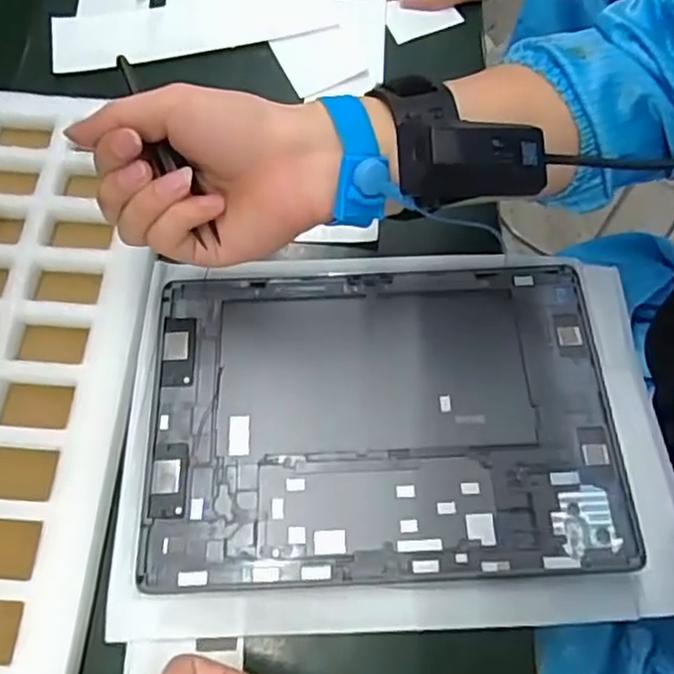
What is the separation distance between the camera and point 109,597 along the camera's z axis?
370mm

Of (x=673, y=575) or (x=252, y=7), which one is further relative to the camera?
(x=252, y=7)

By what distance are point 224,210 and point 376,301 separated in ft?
0.432

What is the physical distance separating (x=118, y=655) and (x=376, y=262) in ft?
0.799

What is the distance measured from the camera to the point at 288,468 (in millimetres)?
391

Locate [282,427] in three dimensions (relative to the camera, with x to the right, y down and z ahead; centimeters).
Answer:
(-3.1, 4.7, 39.7)

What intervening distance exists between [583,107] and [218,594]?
1.003ft

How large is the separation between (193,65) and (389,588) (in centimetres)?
36.9

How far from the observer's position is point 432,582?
1.224 feet

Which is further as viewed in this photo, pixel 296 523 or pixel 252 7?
pixel 252 7

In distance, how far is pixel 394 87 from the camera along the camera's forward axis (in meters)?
0.318

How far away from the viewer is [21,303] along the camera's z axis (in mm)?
390

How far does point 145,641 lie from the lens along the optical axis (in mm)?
366

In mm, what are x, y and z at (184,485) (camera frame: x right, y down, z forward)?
(-82, 75, 387)

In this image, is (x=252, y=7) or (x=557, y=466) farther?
(x=252, y=7)

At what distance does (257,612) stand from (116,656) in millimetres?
70

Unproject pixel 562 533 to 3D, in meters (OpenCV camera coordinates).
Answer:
(0.116, 0.097, 0.381)

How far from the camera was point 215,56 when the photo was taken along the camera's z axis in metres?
0.482

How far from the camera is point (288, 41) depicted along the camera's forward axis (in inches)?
19.26

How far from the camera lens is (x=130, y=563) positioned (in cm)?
37.2

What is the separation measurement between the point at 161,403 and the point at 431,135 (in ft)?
0.730
